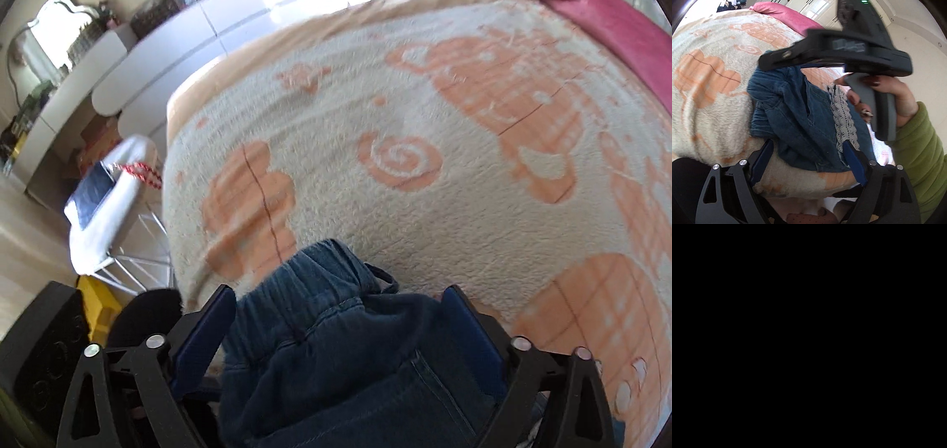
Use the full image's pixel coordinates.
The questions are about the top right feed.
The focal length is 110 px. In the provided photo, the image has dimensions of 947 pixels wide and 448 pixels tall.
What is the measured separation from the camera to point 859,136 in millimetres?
247

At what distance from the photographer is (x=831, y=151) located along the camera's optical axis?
144mm

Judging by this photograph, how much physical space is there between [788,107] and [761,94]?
2.8 cm

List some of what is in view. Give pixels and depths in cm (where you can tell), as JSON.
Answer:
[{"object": "pink duvet", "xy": [789, 19]}, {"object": "folded blue denim pants", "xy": [795, 117], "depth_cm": 9.6}]

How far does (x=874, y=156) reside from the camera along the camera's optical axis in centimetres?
25.6

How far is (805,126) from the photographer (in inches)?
3.94

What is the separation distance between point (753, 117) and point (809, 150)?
0.07 m

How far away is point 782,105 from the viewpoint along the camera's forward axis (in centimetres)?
9.5

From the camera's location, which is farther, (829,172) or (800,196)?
(829,172)

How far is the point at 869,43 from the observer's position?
2.20 inches

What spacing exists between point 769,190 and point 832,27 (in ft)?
9.76

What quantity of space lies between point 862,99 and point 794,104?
0.253ft

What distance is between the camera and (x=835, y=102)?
23.1 centimetres

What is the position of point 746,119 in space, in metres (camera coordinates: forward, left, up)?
(0.103, 0.068, -0.007)

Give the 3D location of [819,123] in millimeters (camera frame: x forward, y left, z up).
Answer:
(163, -16, -15)

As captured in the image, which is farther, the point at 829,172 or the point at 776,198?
the point at 829,172

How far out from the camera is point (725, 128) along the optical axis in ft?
0.28

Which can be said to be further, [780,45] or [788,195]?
[780,45]
